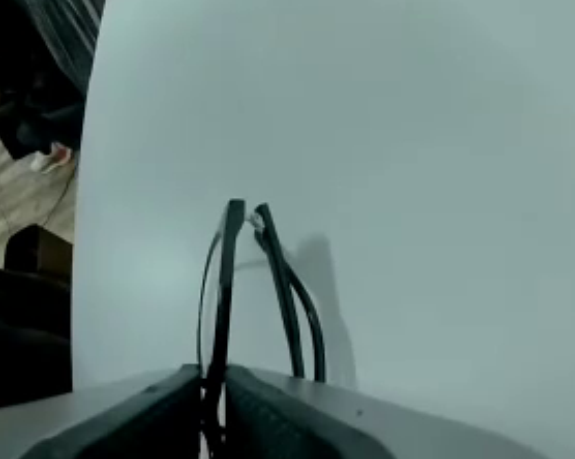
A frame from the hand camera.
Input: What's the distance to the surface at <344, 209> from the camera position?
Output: 14.7 cm
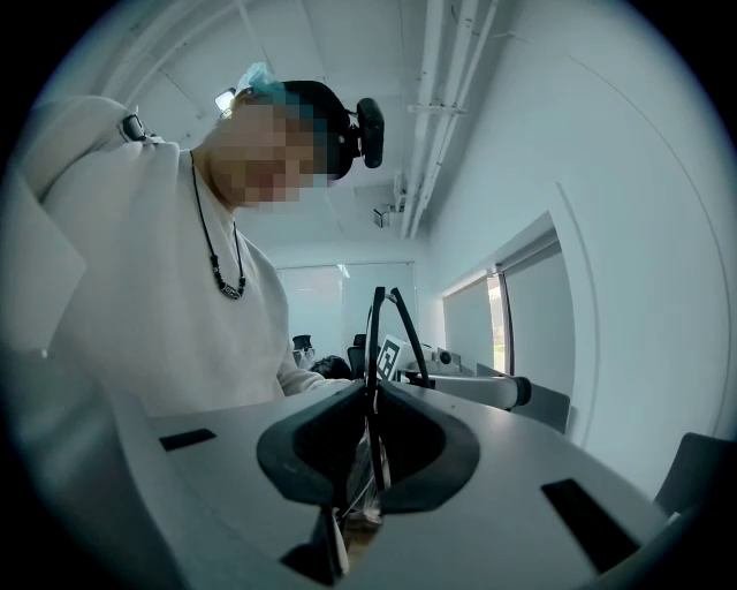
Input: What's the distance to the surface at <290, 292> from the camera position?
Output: 277.0 cm
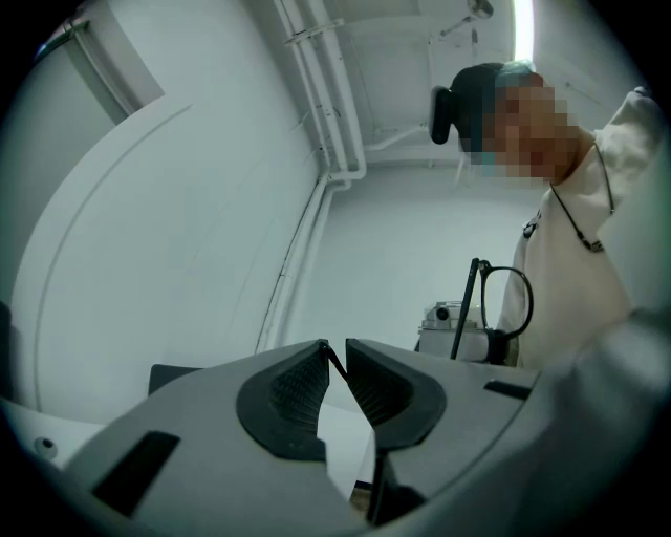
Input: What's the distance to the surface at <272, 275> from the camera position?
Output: 100.4 cm
